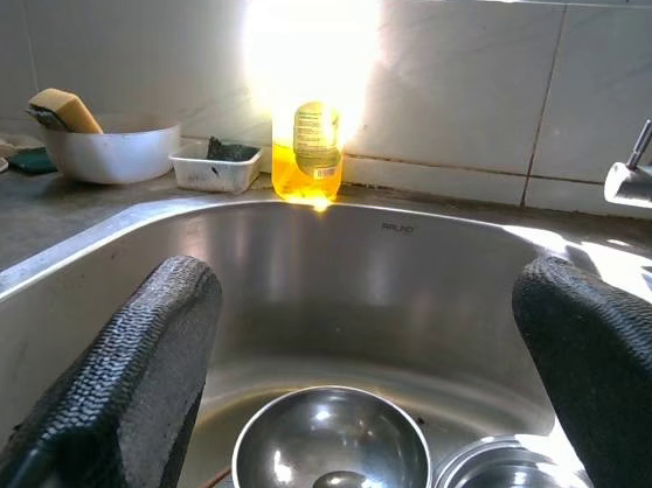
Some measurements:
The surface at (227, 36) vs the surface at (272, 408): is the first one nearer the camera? No
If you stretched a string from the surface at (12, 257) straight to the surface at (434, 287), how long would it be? ~35.5 centimeters
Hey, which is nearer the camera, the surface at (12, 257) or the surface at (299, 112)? The surface at (12, 257)
